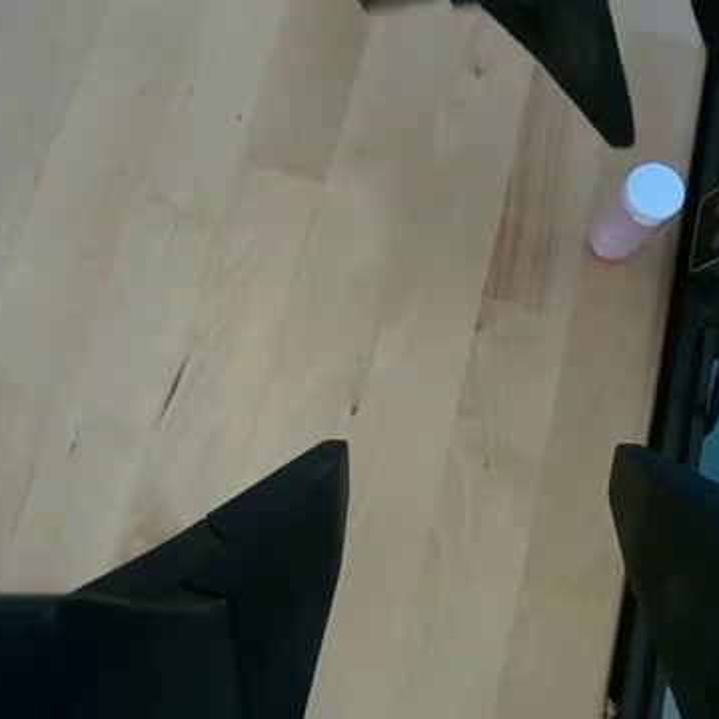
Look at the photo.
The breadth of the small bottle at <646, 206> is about 0.023 metres.
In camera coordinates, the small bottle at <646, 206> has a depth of 0.281 metres.
